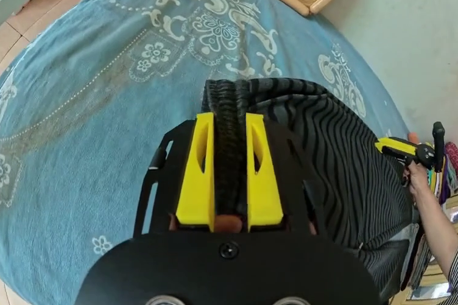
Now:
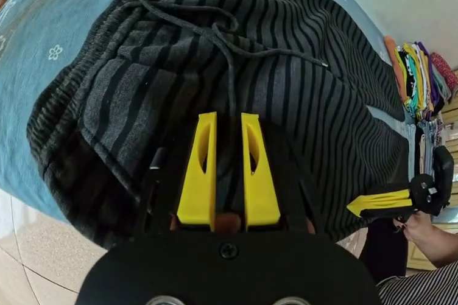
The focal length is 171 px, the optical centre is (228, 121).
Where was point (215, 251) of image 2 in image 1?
on the gripper
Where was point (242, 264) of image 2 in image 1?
on the gripper
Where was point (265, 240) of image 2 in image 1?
on the gripper
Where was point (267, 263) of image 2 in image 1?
on the gripper
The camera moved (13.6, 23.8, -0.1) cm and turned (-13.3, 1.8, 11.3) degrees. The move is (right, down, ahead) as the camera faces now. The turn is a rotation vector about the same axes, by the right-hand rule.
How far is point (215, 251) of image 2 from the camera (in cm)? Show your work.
In image 1: it moves with the camera, so can't triangulate
Estimated depth ~ 4.7 cm
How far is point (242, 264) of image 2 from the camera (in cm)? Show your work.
In image 1: it moves with the camera, so can't triangulate
Estimated depth ~ 4.4 cm
